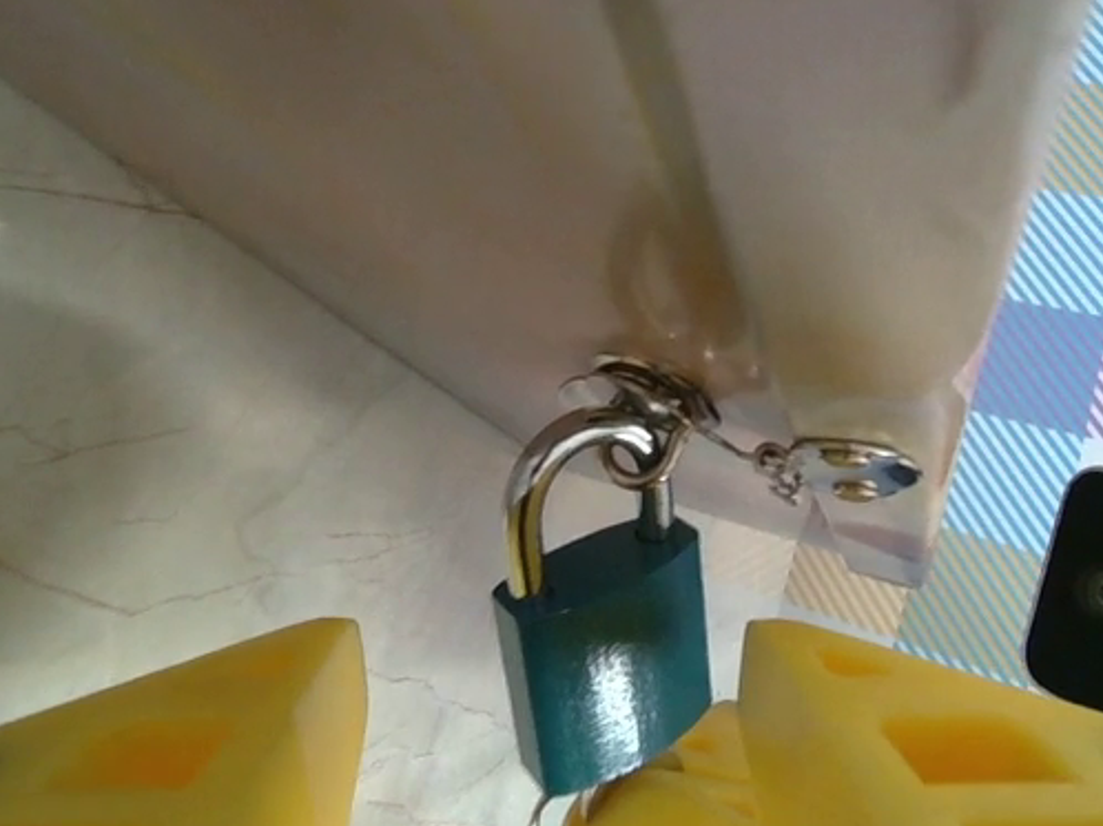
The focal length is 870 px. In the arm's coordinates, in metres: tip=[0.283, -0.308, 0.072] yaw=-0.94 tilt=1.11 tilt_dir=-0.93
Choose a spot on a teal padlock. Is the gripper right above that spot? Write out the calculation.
Teal padlock: at (603, 652)
Spot straight below the gripper: (552, 664)
Offset right in the image ≈ 0.004 m
Offset up in the image ≈ -0.001 m
Image right, in the arm's axes = (cos(yaw), sin(yaw)) = (cos(-0.94), sin(-0.94)) = (0.590, -0.808)
Image up, in the arm's axes = (-sin(yaw), cos(yaw)) = (0.808, 0.590)
Move = offset right · image right + offset up · image up = 0.004 · (0.590, -0.808) + (-0.001) · (0.808, 0.590) = (0.002, -0.004) m
Target = tip + move = (0.283, -0.308) + (0.002, -0.004) = (0.285, -0.312) m
Length of the move = √(0.002² + (-0.004)²) = 0.004 m
Lined up (within 0.02 m)? 0.004 < 0.02, so yes
